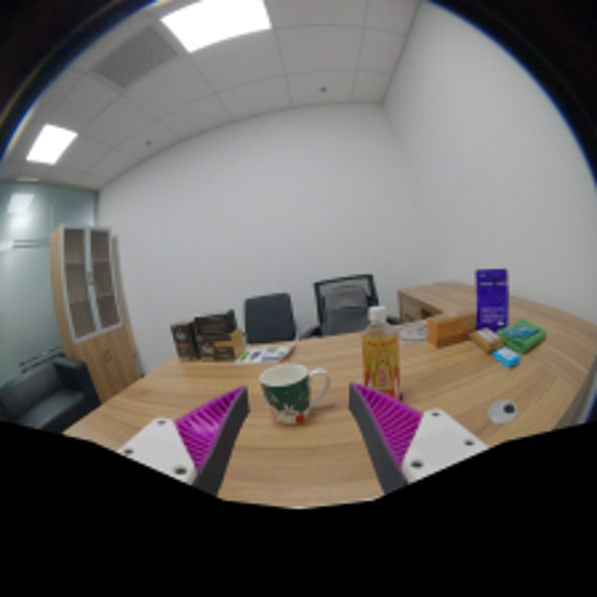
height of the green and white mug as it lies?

Roughly 94 millimeters

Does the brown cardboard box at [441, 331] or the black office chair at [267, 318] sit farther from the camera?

The black office chair

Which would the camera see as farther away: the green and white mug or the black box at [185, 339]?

The black box

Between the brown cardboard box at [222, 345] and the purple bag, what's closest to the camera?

The purple bag

